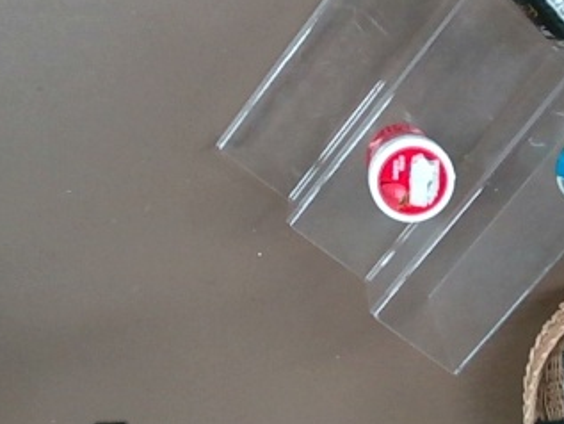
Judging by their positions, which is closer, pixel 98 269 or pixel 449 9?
pixel 449 9

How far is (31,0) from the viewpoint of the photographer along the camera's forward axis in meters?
0.59

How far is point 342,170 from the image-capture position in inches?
23.26

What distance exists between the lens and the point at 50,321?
2.177 feet

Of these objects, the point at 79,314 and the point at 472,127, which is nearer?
the point at 472,127

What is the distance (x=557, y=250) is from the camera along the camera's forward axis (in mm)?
512

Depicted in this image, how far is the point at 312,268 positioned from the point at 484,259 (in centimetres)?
15.4

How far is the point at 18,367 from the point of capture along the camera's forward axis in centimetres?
67.9

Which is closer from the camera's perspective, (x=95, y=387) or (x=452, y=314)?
(x=452, y=314)

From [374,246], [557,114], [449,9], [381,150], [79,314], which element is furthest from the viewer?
[79,314]

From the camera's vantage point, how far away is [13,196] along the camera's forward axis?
0.63 meters

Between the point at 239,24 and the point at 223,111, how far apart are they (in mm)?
73

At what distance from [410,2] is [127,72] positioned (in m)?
0.24

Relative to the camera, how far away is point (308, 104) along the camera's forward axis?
59.3cm

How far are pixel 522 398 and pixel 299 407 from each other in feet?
0.69

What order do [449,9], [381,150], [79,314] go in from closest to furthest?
[381,150] < [449,9] < [79,314]

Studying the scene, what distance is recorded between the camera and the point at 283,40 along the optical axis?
579 millimetres

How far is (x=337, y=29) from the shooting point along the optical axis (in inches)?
22.50

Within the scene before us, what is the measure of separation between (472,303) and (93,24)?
37.7cm

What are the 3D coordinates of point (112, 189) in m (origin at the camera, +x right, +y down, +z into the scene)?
(-0.142, -0.019, 0.625)

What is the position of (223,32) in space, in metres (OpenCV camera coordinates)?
(-0.047, -0.146, 0.582)

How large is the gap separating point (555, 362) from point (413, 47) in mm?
306

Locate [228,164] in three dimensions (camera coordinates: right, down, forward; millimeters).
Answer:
(-45, -40, 611)
